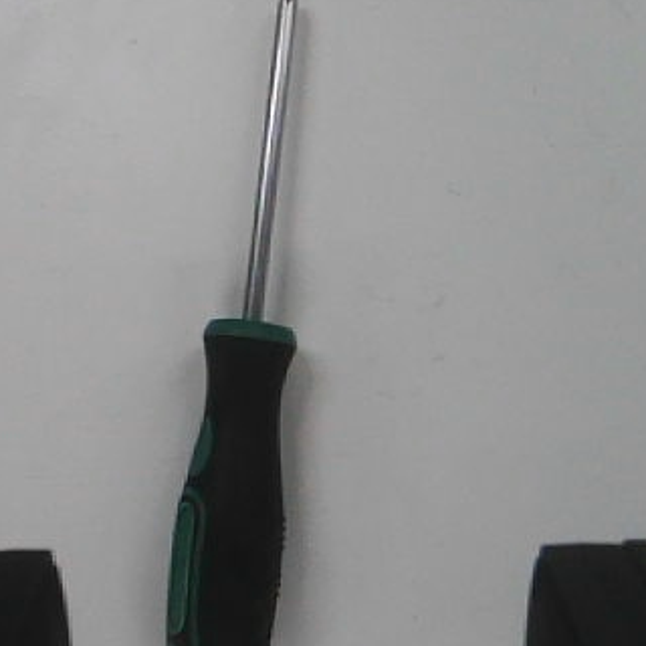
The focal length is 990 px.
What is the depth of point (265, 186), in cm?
29.7
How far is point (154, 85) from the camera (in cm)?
31.1
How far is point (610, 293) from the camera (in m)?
0.29
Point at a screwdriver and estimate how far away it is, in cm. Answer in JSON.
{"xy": [227, 537], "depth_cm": 26.5}
